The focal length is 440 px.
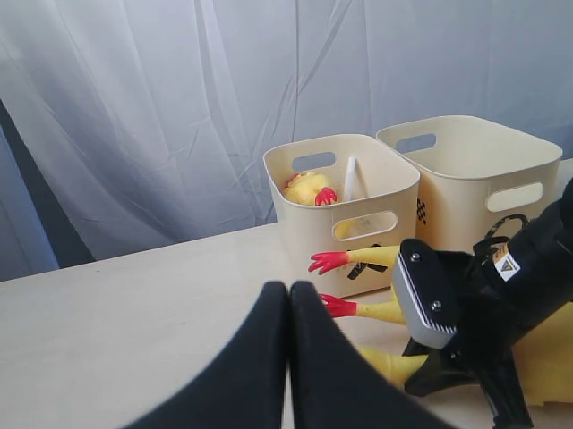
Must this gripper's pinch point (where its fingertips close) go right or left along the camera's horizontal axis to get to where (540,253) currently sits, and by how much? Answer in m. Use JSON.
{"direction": "right", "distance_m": 0.156}

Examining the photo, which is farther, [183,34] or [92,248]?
[92,248]

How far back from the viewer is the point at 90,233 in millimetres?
1025

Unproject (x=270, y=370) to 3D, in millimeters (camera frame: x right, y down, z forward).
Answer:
(-2, 30, 76)

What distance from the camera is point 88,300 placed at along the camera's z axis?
2.100 feet

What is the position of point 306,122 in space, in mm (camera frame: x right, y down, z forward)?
(43, -143, 876)

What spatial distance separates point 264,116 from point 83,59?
1.093ft

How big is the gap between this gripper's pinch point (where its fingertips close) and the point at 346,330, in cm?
42.6

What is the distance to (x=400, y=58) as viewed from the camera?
85.8cm

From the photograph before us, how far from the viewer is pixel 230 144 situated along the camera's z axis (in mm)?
872

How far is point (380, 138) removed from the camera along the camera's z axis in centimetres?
72.9

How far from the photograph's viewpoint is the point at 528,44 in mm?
894

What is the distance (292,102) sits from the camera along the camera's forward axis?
0.850 meters

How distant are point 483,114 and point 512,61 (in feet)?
0.385

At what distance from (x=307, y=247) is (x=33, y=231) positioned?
2.520ft

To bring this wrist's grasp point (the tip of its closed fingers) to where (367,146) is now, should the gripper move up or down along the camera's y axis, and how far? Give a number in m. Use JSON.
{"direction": "up", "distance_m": 0.110}

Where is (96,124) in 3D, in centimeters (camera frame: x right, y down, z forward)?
(-36.2, -13.4, 85.0)

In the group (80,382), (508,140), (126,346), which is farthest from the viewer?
(508,140)

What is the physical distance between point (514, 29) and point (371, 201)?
0.612 metres

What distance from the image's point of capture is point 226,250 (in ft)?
2.358

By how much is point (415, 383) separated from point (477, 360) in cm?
8.2

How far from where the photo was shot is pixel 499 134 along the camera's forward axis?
0.683m

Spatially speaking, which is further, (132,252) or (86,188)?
(132,252)

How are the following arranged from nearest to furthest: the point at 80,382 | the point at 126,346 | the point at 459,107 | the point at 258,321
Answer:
the point at 258,321 < the point at 80,382 < the point at 126,346 < the point at 459,107

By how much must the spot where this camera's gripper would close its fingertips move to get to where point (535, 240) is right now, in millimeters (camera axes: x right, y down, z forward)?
(156, -3, 162)

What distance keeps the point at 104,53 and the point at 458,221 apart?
0.640m
